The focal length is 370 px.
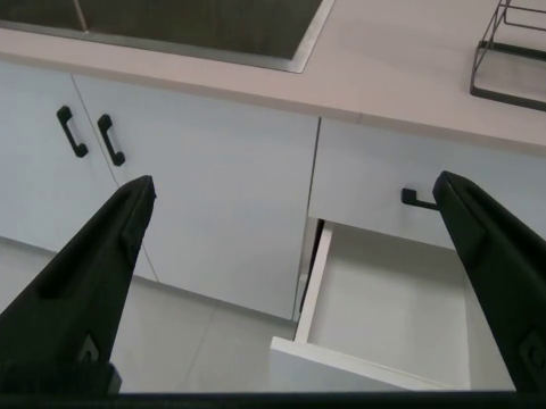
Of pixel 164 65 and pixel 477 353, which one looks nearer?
pixel 164 65

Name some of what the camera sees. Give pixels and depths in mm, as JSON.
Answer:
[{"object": "pulled-out drawer", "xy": [391, 307], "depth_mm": 722}]

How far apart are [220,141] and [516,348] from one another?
1.702ft

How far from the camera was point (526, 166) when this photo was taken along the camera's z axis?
1.512 feet

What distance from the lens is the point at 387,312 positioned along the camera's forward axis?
71.5 centimetres

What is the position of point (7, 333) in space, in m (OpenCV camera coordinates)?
(-0.051, 0.025, 0.069)

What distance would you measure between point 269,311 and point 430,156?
599 millimetres

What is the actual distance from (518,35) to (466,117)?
32.0 cm

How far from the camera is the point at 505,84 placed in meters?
0.50

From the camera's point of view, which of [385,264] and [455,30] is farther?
[385,264]

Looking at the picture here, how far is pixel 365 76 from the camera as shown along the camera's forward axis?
514 mm

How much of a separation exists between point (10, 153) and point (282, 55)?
2.005 ft

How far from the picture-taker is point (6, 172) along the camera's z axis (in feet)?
2.67

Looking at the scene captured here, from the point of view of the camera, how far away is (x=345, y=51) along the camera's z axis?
569 millimetres

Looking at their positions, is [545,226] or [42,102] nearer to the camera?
[545,226]

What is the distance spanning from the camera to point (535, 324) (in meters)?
0.08

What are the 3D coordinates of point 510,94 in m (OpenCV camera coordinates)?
(0.310, -0.144, 0.481)

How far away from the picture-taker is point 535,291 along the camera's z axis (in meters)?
0.08
